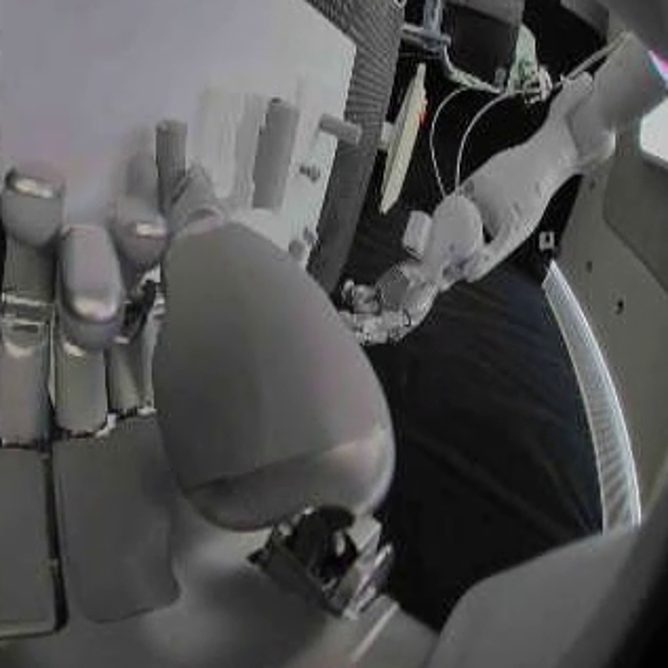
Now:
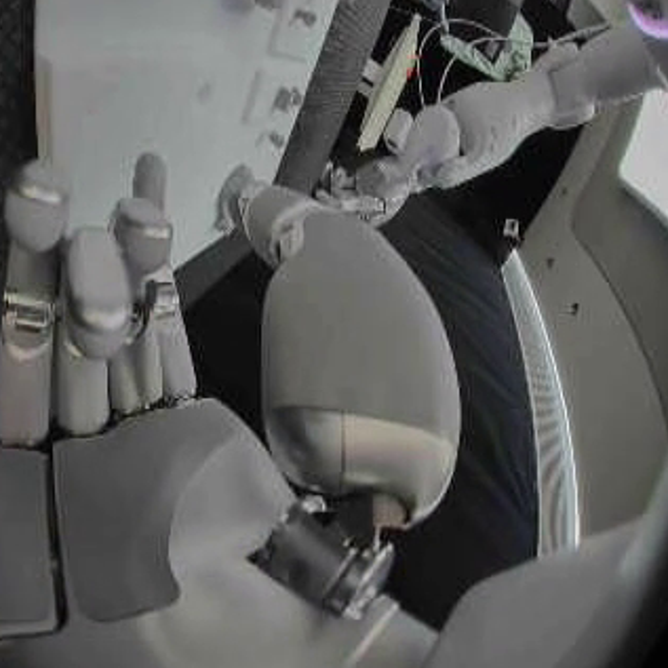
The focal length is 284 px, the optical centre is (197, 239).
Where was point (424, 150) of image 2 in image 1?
[447, 250]
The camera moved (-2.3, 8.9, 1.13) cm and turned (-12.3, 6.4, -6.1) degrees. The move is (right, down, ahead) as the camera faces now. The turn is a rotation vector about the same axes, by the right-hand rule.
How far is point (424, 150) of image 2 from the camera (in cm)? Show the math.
Same point in image 1: (447, 250)
Lens distortion: too large to triangulate
Depth ~ 34.4 cm
